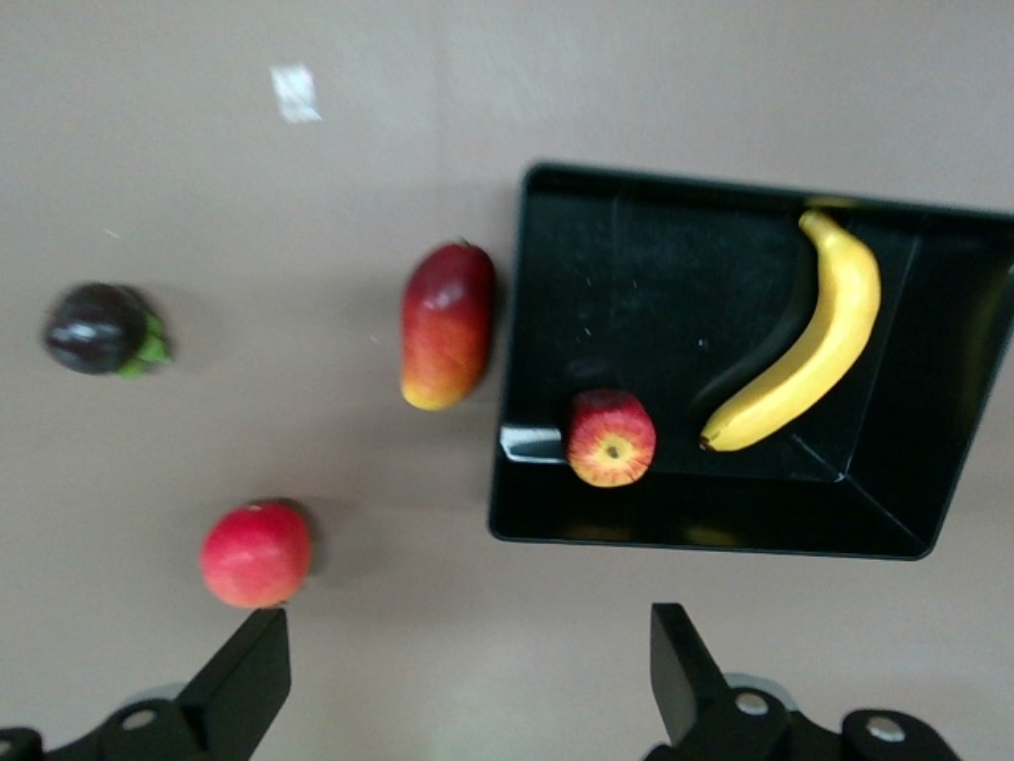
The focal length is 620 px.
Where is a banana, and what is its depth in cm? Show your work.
Position in the image: (829, 347)
Edges: (760, 439), (853, 236)
Size in the image = sqrt((853 - 760)^2 + (439 - 236)^2) = 223 px
Actual size ≈ 15.9 cm
Distance from the camera = focal length * actual size / size in the image = 620 * 15.9 / 223 = 44.2 cm
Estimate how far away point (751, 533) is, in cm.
44.1
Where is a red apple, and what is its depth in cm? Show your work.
Position in the image: (610, 432)
Edges: (610, 389), (610, 485)
Size in the image = 485 - 389 = 96 px
Actual size ≈ 7.0 cm
Distance from the camera = focal length * actual size / size in the image = 620 * 7.0 / 96 = 45.2 cm
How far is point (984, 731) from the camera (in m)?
0.637
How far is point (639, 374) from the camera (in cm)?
48.5
